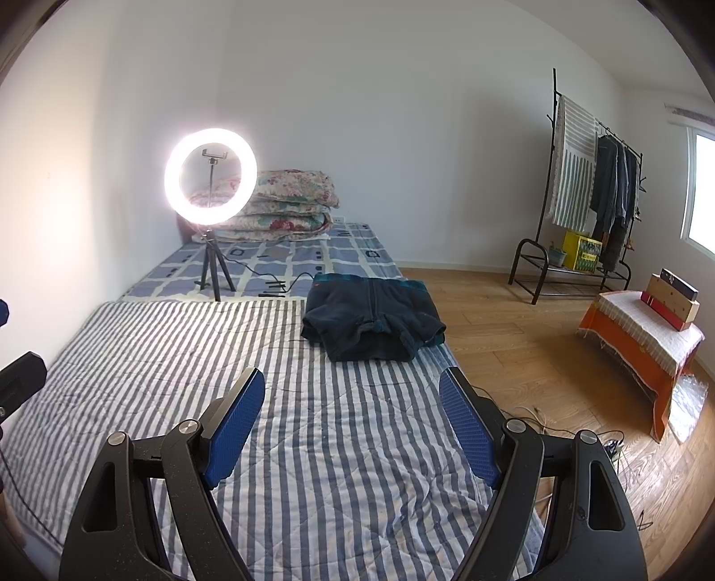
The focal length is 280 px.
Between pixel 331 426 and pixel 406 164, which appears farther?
pixel 406 164

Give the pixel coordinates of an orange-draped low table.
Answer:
[644, 340]

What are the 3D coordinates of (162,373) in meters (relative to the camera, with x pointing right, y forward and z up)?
(-0.358, 0.419, -0.155)

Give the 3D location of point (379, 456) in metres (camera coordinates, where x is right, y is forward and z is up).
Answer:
(0.044, 0.331, -0.231)

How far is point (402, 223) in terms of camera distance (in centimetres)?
186.6

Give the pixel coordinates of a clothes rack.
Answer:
(548, 165)

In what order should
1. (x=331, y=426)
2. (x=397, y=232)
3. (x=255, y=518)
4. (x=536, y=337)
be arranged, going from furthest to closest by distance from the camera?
1. (x=397, y=232)
2. (x=536, y=337)
3. (x=331, y=426)
4. (x=255, y=518)

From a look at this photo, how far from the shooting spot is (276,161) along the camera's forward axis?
1582 mm

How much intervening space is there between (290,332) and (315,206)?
2.557ft

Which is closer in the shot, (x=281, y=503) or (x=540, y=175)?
(x=281, y=503)

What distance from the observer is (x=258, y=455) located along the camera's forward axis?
1.030ft

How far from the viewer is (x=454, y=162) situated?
167.0 centimetres

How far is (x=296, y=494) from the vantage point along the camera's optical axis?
26.8 cm

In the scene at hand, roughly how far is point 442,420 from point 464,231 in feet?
6.03

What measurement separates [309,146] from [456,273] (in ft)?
4.71

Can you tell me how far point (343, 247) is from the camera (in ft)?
4.07

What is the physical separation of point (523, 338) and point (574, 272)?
3.594 ft

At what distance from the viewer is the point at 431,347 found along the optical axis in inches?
23.26

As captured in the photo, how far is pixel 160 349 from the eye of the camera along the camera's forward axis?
48.1 cm
